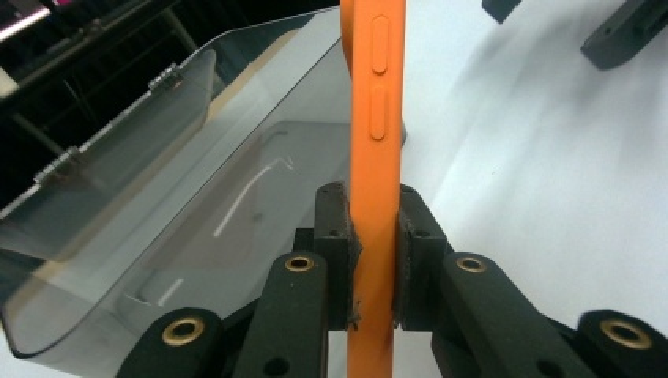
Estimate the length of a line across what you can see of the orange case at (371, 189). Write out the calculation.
Physical span ≈ 1.2 cm
Edge pixels: (350, 189), (399, 189)
Span in pixels = 399 - 350 = 49 px
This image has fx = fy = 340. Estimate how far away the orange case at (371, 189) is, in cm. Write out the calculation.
Distance = focal length * physical span / span in pixels = 340 * 1.2 / 49 = 8.3 cm
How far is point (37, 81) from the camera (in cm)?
90.1
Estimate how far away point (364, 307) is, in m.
0.087
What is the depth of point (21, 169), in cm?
124.1
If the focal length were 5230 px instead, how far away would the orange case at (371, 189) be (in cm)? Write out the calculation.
Distance = focal length * physical span / span in pixels = 5230 * 1.2 / 49 = 128.1 cm
